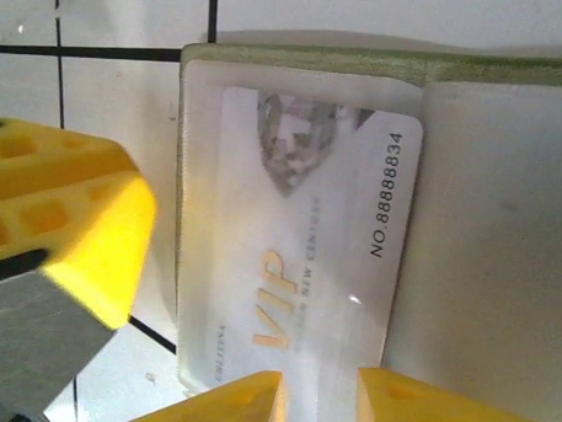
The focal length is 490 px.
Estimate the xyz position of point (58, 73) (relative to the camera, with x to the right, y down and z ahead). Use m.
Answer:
(-0.093, -0.057, 0.207)

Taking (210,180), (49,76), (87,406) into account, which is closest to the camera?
(210,180)

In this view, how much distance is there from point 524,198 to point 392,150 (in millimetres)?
26

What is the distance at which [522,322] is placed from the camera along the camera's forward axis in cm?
8.3

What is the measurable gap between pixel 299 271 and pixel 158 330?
0.287 ft

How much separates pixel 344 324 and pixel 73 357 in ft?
0.235

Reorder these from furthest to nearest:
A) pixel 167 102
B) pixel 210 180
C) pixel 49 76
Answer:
pixel 49 76, pixel 167 102, pixel 210 180

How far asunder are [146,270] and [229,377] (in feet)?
0.195

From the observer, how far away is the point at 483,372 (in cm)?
8.9

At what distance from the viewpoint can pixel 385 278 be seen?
0.099 m

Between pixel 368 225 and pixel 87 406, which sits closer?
pixel 368 225

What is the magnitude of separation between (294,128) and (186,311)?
0.232 feet

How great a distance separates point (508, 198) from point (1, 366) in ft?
0.376

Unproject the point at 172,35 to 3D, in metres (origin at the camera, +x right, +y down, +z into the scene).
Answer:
(-0.033, -0.053, 0.150)

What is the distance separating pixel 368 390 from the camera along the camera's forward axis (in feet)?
0.255

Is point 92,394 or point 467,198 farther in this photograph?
point 92,394

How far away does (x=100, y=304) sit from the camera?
0.120 meters

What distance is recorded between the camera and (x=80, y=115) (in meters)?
0.199

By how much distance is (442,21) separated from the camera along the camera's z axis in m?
0.091

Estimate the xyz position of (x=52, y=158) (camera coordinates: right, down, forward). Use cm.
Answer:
(-6.1, -1.4, 13.2)

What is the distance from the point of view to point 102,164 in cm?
13.9

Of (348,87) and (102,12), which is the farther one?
(102,12)

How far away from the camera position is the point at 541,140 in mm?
78
